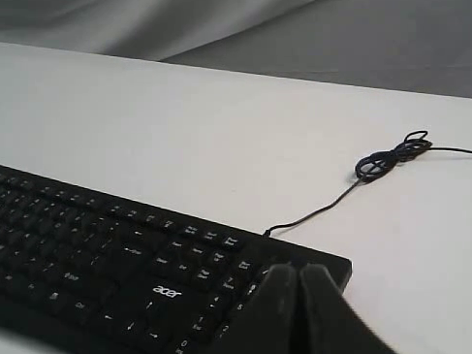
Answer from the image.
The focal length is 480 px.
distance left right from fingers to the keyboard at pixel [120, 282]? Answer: 4.9 in to the left
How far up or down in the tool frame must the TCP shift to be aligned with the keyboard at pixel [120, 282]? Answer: 4.4 in down
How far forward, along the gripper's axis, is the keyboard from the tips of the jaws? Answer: ~8.2 in
